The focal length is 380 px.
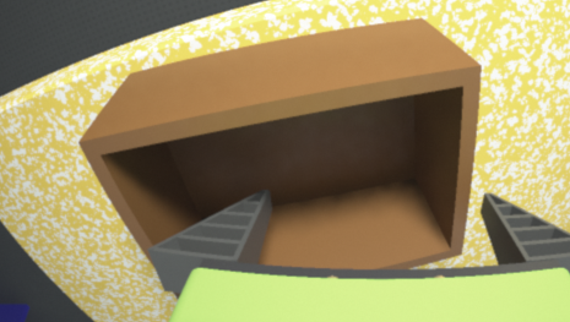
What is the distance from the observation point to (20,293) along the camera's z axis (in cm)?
176.3

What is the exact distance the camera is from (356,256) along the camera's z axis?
170 mm

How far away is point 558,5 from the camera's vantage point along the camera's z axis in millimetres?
143

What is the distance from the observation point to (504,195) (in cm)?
22.0

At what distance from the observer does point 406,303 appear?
10.1cm

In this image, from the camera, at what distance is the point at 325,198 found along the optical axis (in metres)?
0.206

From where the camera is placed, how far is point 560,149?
200 mm

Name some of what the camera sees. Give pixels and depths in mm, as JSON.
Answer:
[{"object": "bin", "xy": [311, 164], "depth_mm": 194}]

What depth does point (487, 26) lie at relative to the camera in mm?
152
